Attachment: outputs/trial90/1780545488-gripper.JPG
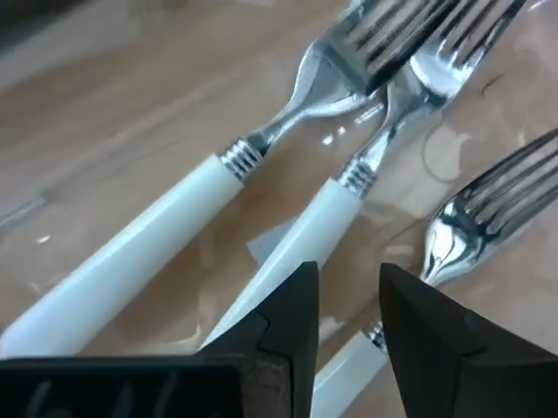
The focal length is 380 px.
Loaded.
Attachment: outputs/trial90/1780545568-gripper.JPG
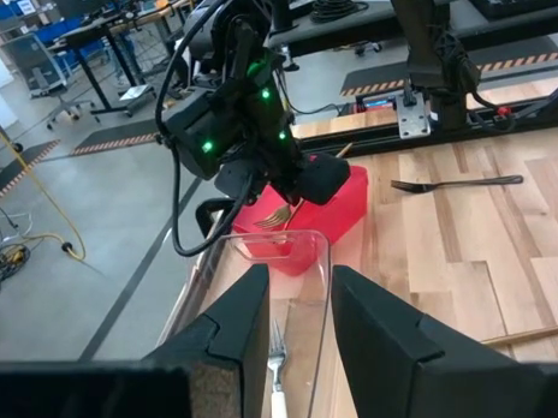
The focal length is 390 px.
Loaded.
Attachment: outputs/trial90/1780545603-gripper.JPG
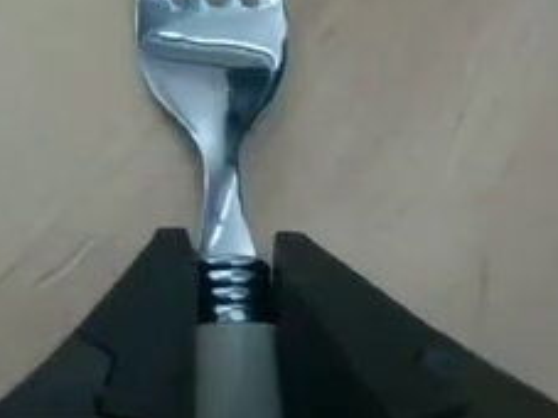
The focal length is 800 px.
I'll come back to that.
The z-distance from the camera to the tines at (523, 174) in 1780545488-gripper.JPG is 0.13 m.
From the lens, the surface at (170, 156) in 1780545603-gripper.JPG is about 0.11 m away.
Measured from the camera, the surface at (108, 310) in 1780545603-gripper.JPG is 0.08 m away.
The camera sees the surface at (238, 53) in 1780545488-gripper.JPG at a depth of 0.12 m.
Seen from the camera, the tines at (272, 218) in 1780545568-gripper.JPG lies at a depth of 0.55 m.
